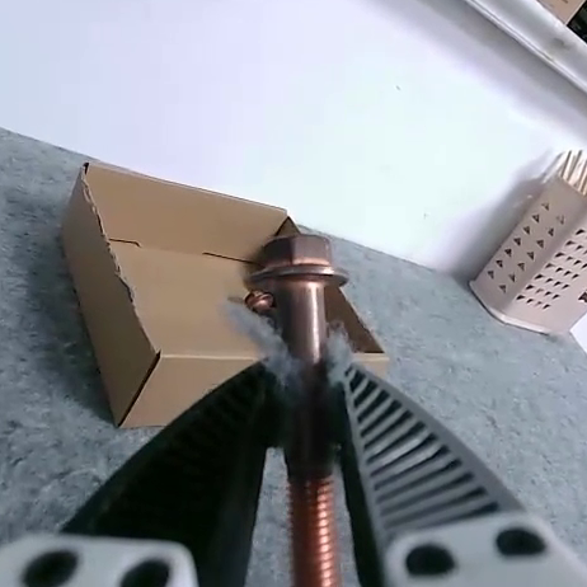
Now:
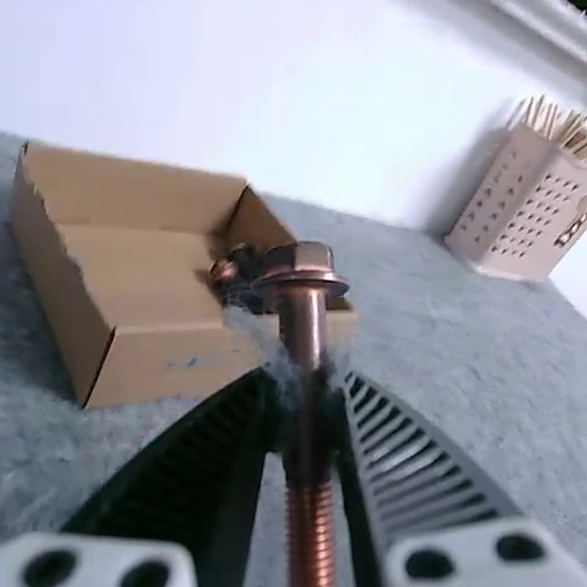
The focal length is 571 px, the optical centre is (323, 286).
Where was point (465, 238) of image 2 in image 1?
[491, 285]
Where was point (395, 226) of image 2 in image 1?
[423, 267]
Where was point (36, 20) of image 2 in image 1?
[103, 46]
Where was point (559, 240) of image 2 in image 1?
[585, 295]
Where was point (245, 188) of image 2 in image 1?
[284, 221]
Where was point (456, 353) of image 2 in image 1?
[476, 401]
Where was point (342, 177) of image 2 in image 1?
[376, 214]
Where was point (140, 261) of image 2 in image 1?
[179, 283]
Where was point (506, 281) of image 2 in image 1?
[528, 330]
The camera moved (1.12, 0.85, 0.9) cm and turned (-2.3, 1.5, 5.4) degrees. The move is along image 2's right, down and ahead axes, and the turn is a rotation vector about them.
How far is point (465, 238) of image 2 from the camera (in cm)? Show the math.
Same point in image 1: (491, 285)
Lens distortion: small
Corrected for the turn = (491, 285) rotated by (2.3, -1.5, -5.4) degrees = (473, 247)
Shift in y = 247 − 238 = 9 px, too small to triangulate
Estimated depth ≈ 65.0 cm
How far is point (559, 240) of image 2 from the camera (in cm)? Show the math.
Same point in image 1: (585, 295)
Lens distortion: small
Corrected for the turn = (585, 295) rotated by (2.3, -1.5, -5.4) degrees = (566, 248)
Shift in y = 248 − 240 = 8 px, too small to triangulate
Estimated depth ≈ 66.2 cm
